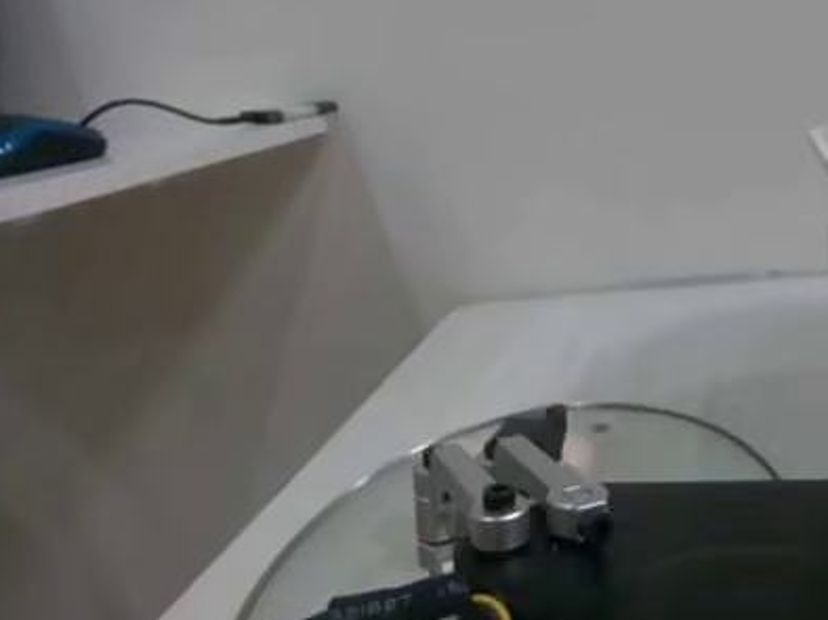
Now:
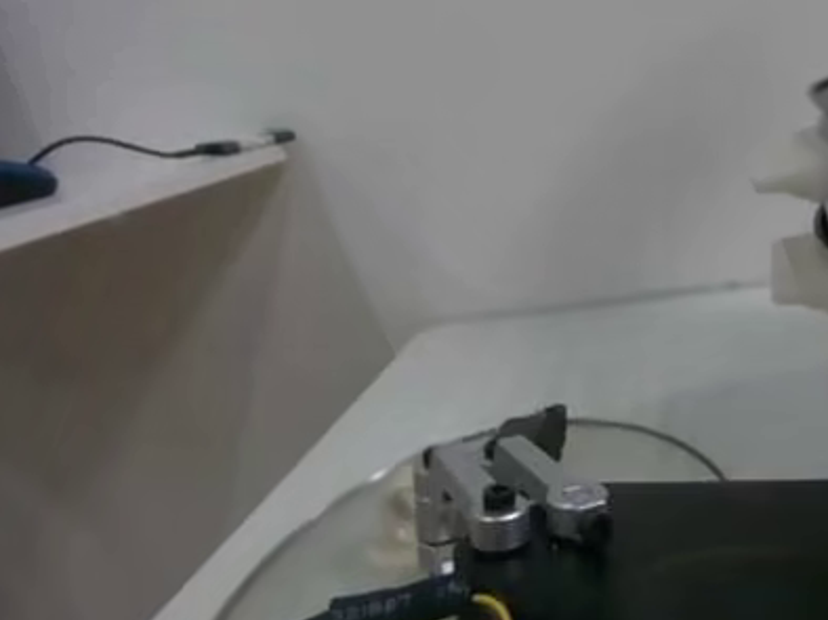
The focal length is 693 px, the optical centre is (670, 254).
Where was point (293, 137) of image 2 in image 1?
[335, 109]
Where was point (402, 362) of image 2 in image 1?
[436, 339]
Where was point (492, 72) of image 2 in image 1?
[536, 50]
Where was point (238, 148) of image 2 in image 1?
[282, 117]
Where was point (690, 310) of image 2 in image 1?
[727, 298]
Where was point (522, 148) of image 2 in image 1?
[563, 127]
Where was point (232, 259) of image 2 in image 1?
[270, 230]
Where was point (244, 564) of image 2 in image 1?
[280, 532]
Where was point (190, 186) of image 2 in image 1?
[231, 154]
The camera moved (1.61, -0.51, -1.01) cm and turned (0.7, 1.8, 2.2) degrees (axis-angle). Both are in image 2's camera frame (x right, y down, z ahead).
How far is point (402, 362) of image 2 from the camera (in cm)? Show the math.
Same point in image 1: (436, 339)
Lens distortion: small
Without the rotation = (436, 339) rotated by (-0.7, -1.8, -2.2) degrees = (415, 358)
Shift in x = 415 - 402 = 13 px
Pixels from centre = 415 - 670 = -255 px
Depth = (focal length * move right - pixels from centre * move ahead) / shift = (693 * 1.61 - (-255) * (-1.01)) / 13 = (1115.73 - 257.55) / 13 = 858.18 / 13 = 66.0 cm
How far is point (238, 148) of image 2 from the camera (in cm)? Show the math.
Same point in image 1: (282, 117)
Lens distortion: small
Without the rotation = (282, 117) rotated by (-0.7, -1.8, -2.2) degrees = (249, 139)
Shift in x = 249 - 238 = 11 px
Pixels from centre = 249 - 670 = -421 px
Depth = (focal length * move right - pixels from centre * move ahead) / shift = (693 * 1.61 - (-421) * (-1.01)) / 11 = (1115.73 - 425.21) / 11 = 690.52 / 11 = 62.8 cm
